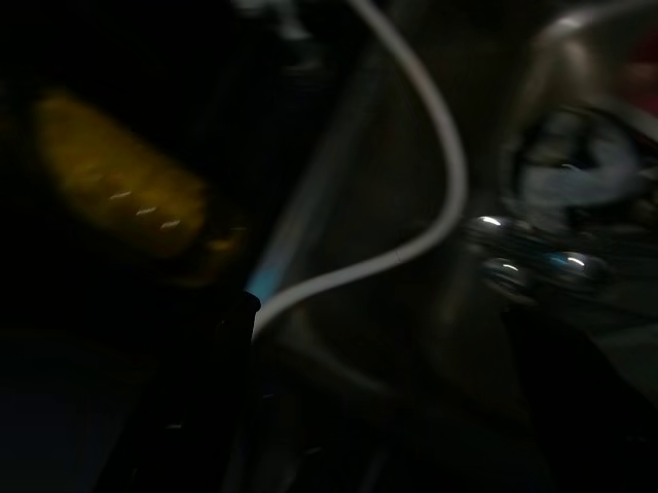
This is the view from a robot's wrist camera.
the spot at x=191, y=219/the spot at x=517, y=52 closer to camera ... the spot at x=191, y=219
the spot at x=517, y=52 ↔ the spot at x=308, y=180 distance ... 242 mm
the spot at x=209, y=263 z-depth ... 340 mm
depth at the spot at x=337, y=188 ... 352 mm
distance from camera to the spot at x=341, y=89 ... 368 mm
the spot at x=548, y=83 depth value ... 397 mm
Distance (the spot at x=337, y=188, the spot at x=341, y=89) ... 89 mm
straight-line distance the spot at x=548, y=83 to the spot at x=191, y=219 ... 346 mm
